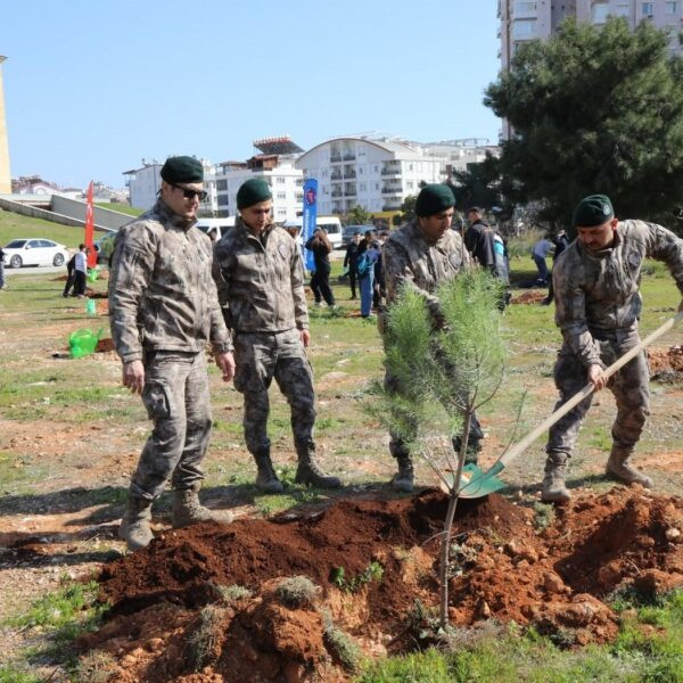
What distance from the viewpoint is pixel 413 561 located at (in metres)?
4.24

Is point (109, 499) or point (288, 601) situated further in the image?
point (109, 499)

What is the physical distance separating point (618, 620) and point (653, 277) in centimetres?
2186

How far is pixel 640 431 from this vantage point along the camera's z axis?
18.2 ft

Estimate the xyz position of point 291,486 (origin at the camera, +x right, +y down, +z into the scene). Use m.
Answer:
(-0.34, 1.00, 5.91)

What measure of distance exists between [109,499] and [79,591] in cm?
172

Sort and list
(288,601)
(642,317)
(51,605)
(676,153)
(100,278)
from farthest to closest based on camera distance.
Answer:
(100,278)
(676,153)
(642,317)
(51,605)
(288,601)

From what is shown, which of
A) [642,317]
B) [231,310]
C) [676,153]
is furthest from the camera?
[676,153]

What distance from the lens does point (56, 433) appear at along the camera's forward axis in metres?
7.91

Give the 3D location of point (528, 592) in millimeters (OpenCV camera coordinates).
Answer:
(855, 1147, 3900)

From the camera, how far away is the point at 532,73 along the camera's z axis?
24.3 meters

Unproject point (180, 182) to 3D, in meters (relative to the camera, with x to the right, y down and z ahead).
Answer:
(-0.88, -0.86, 4.64)

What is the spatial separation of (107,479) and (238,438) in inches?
54.7

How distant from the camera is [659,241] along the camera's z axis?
5.36 meters

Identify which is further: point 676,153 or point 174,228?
point 676,153

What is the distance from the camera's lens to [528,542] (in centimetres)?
447

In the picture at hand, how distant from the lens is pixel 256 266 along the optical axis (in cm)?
565

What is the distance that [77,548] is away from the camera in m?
4.96

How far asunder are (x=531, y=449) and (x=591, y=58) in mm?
19658

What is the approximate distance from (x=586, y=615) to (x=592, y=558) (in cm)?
67

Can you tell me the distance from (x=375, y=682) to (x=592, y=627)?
973mm

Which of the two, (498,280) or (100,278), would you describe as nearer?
(498,280)

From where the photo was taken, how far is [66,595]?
4219 millimetres
